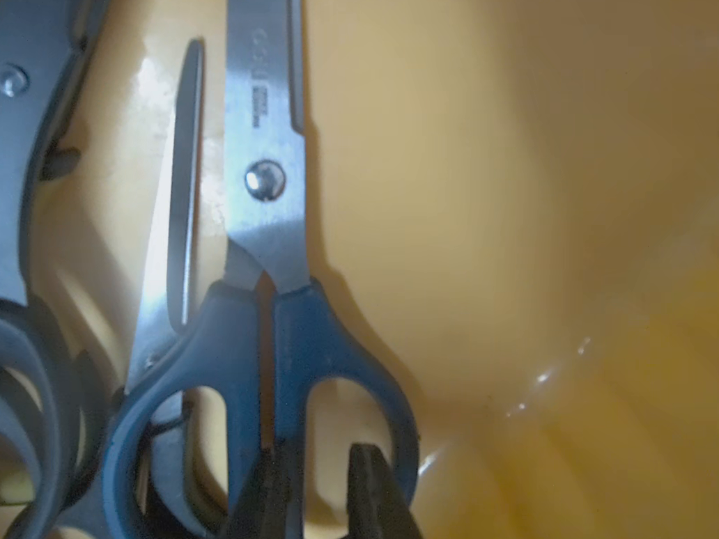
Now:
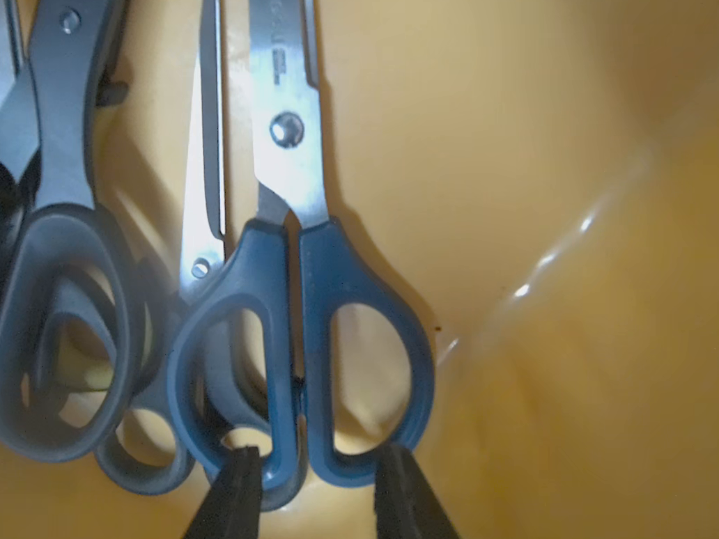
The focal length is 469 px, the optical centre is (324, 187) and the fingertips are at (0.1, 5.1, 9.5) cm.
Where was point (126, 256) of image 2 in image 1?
[61, 355]
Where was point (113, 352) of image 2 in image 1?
[36, 468]
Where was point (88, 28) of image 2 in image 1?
[37, 92]
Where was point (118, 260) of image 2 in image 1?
[50, 363]
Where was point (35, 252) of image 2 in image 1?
out of view
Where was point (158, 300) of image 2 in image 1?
[98, 404]
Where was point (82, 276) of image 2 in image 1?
[2, 378]
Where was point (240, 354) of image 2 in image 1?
[194, 464]
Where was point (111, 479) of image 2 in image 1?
out of view
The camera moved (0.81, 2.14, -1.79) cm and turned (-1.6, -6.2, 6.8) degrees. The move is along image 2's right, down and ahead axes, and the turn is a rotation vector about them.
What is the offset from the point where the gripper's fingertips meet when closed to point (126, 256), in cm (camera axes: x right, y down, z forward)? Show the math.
Match in image 1: (61, 355)
Lens distortion: small
Without the rotation = (61, 355) rotated by (1.6, 6.2, -6.8) degrees = (145, 358)
Shift in y = 358 - 256 = 102 px
Pixels from centre = 358 - 187 = 171 px
Depth = (focal length · move down - pixels from centre · move ahead) / shift = (469 · 2.14 - 171 · (-1.79)) / 102 = (1003.66 - (-306.09)) / 102 = 1309.75 / 102 = 12.8 cm
Right of the camera = (x - centre x) · depth / focal length = (126 - 324) · 12.8 / 469 = -5.4 cm
Down from the camera = (y - centre y) · depth / focal length = (256 - 187) · 12.8 / 469 = 1.9 cm
From the fingertips = (right, down, depth) - fingertips = (-5.4, 1.9, 12.8) - (0.1, 5.1, 9.5) = (-5.5, -3.2, 3.3) cm
If I closed now, would that point be between the fingertips? no
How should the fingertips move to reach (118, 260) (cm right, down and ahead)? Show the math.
Match in image 1: (50, 363)
Lens distortion: small
Without the rotation = (50, 363) rotated by (1.6, 6.2, -6.8) degrees = (137, 366)
Shift in y = 366 - 260 = 106 px
Pixels from centre = 366 - 187 = 179 px
Depth = (focal length · move down - pixels from centre · move ahead) / shift = (469 · 2.14 - 179 · (-1.79)) / 106 = (1003.66 - (-320.41)) / 106 = 1324.07 / 106 = 12.5 cm
Right of the camera = (x - centre x) · depth / focal length = (118 - 324) · 12.5 / 469 = -5.5 cm
Down from the camera = (y - centre y) · depth / focal length = (260 - 187) · 12.5 / 469 = 1.9 cm
From the fingertips = (right, down, depth) - fingertips = (-5.5, 1.9, 12.5) - (0.1, 5.1, 9.5) = (-5.6, -3.2, 3.0) cm
If I closed now, would that point be between the fingertips? no
